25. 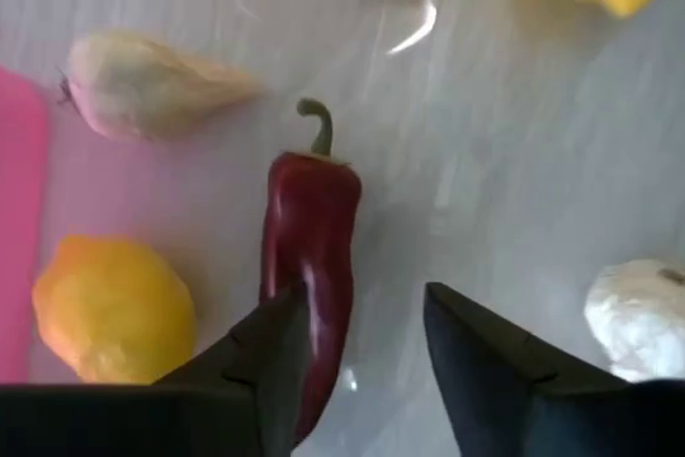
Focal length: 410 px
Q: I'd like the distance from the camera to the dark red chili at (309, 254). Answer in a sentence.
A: The depth is 142 mm.
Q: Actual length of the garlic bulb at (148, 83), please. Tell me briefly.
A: 67 mm, roughly.
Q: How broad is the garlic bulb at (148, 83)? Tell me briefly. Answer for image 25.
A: About 32 mm.
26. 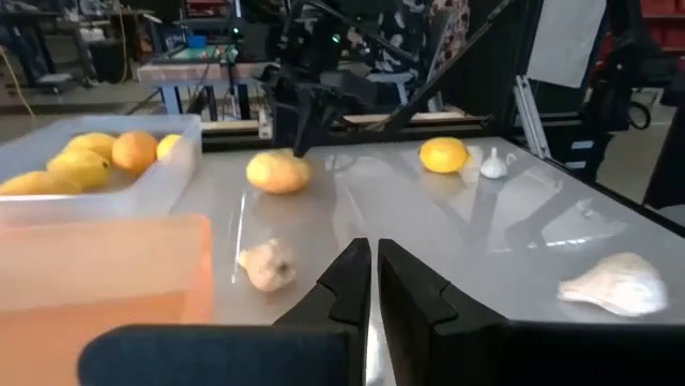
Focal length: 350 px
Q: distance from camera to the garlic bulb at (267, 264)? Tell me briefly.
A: About 264 mm.
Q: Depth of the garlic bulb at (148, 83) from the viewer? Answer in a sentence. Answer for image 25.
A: It's about 134 mm away.
